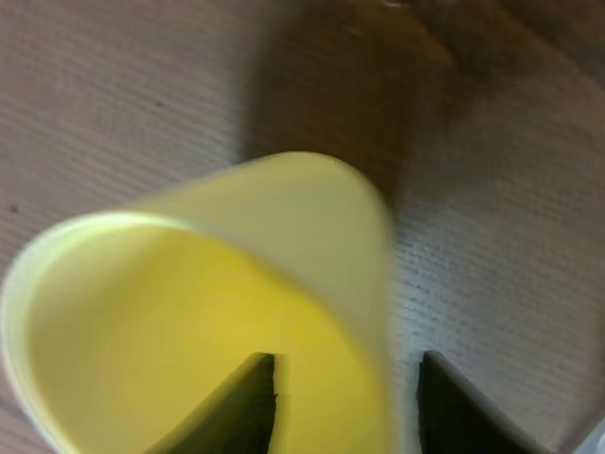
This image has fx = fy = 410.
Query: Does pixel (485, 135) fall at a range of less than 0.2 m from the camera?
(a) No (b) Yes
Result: b
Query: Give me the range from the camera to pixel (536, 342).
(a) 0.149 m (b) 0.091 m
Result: a
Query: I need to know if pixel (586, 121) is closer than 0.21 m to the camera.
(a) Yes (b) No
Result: a
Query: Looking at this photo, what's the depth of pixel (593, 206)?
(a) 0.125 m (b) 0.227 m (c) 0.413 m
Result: a
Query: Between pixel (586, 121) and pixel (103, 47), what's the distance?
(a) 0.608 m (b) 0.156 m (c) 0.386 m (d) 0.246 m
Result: b
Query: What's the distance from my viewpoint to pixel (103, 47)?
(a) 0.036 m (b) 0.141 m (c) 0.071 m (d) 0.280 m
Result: b
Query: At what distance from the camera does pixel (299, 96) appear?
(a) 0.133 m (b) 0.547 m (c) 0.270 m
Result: a
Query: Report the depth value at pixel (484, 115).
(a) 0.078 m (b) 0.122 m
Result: b
